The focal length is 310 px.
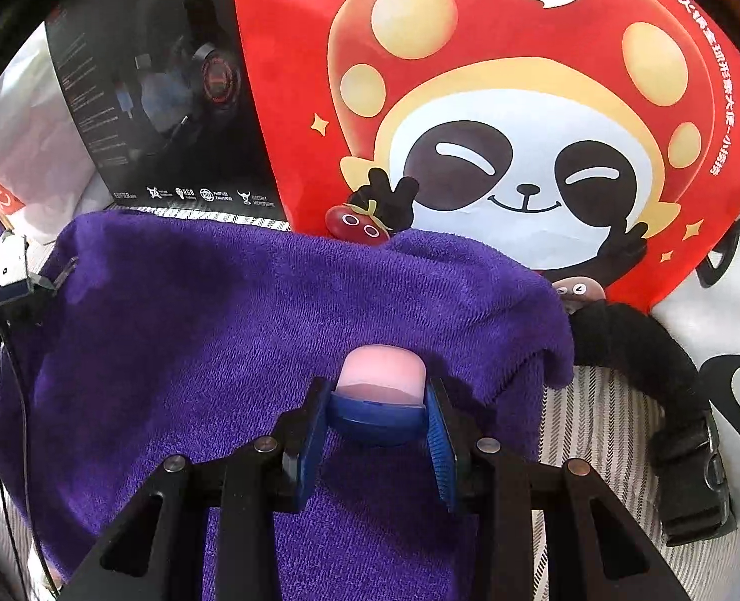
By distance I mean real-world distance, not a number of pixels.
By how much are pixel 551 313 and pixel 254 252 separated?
0.127 meters

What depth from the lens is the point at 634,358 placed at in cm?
11.5

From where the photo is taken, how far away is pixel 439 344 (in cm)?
12.6

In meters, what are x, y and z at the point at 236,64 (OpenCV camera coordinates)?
(-0.062, -0.109, 0.100)

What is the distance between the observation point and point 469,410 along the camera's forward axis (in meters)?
0.115

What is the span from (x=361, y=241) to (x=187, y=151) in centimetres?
12.8

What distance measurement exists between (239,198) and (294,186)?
0.064 metres

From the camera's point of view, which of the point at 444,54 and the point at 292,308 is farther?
the point at 292,308

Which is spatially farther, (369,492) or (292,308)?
(292,308)

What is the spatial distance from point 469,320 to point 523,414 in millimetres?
42

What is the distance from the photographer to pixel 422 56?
73 mm

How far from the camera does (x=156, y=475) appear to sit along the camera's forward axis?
0.056m

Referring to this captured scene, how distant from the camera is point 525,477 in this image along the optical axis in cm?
5.9

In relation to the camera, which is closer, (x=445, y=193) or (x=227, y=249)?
(x=445, y=193)

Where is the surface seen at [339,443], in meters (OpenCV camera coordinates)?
(-0.013, 0.057, 0.114)

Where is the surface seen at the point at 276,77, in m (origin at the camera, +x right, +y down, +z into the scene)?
(-0.036, -0.086, 0.092)

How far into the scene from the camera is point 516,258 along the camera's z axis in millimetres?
123

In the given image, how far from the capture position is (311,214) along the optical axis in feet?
0.479

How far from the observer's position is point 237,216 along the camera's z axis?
0.193 metres

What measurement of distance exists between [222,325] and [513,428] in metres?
0.137

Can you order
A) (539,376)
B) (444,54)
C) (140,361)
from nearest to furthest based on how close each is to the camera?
(444,54), (539,376), (140,361)

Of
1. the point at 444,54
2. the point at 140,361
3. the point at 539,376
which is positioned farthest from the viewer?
the point at 140,361

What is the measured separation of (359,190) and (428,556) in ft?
0.501
